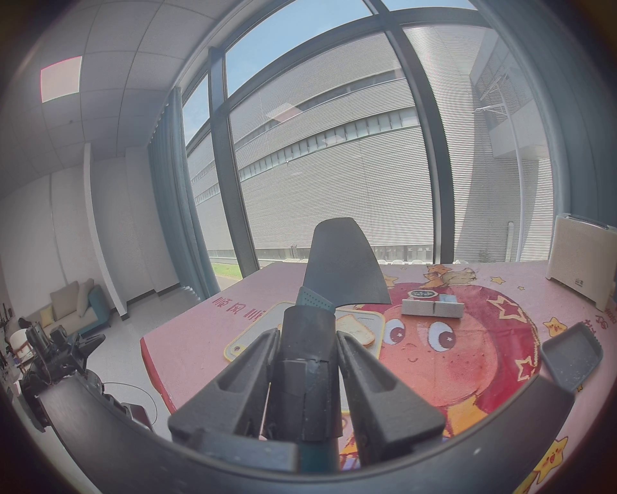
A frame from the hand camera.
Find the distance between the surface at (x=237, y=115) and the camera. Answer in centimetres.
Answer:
119
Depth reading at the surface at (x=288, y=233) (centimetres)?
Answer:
132
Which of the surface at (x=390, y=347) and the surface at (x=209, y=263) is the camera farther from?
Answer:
surface at (x=209, y=263)
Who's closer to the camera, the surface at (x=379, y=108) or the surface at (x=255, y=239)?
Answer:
surface at (x=379, y=108)
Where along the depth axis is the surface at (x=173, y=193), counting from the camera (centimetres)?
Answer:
158
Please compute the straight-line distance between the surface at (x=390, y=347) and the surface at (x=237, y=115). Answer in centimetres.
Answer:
183
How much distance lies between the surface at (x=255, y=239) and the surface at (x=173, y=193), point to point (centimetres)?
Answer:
121
